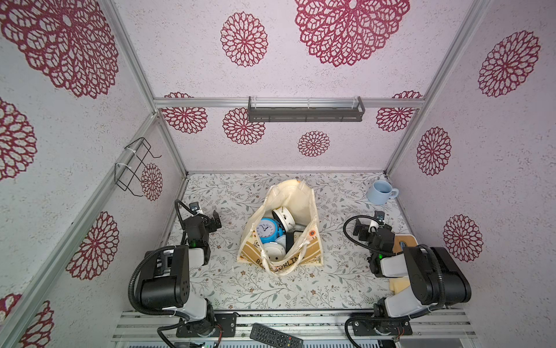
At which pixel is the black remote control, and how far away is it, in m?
(259, 332), 0.723 m
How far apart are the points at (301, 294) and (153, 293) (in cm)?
54.5
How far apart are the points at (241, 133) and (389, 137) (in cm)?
76.0
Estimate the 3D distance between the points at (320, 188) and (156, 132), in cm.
85.7
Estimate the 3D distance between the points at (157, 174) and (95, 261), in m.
0.458
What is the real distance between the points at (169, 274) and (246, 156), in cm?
79.5
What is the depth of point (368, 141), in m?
1.131
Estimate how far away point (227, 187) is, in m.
1.169
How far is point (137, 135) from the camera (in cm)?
85.3
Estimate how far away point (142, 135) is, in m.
0.854
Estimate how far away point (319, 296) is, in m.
0.819
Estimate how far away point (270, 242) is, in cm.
82.4
